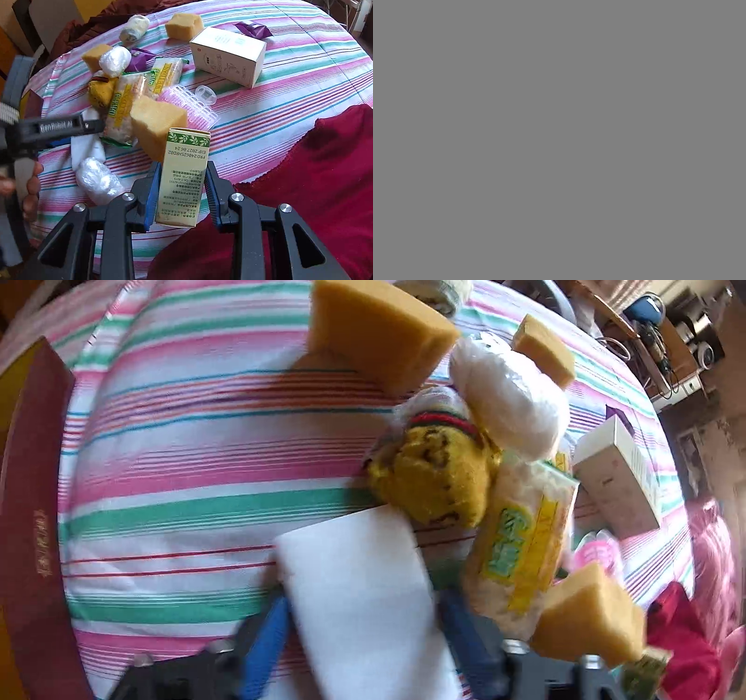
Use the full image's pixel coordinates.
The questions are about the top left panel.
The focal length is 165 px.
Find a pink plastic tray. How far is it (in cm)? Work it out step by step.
Position in the image: (196, 106)
Opposite edges: (162, 89), (212, 127)
Size in pixels = sqrt((212 - 162)^2 + (127 - 89)^2) = 63 px
Physical size: about 7.0 cm
Distance from the camera = focal length * physical size / size in pixels = 165 * 7.0 / 63 = 18.3 cm
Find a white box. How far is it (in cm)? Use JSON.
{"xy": [230, 55], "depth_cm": 19.1}
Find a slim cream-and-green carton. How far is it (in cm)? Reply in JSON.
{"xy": [182, 175], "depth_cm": 10.9}
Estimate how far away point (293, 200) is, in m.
0.125
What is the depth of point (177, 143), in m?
0.114
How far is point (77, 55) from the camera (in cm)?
37.6
